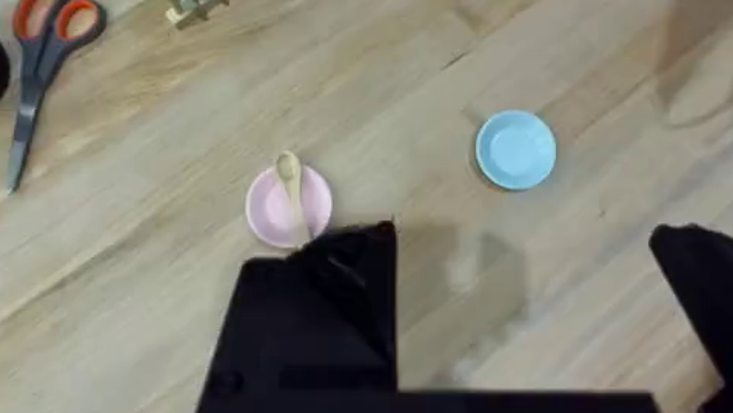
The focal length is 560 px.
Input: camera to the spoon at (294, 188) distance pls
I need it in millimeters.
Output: Roughly 531 millimeters.
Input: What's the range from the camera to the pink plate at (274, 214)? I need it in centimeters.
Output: Roughly 53.1 centimeters.
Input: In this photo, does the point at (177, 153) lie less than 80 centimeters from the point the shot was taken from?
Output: Yes.
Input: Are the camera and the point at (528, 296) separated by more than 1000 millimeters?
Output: No.
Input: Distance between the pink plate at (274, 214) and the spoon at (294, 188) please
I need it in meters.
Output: Roughly 0.031 meters.
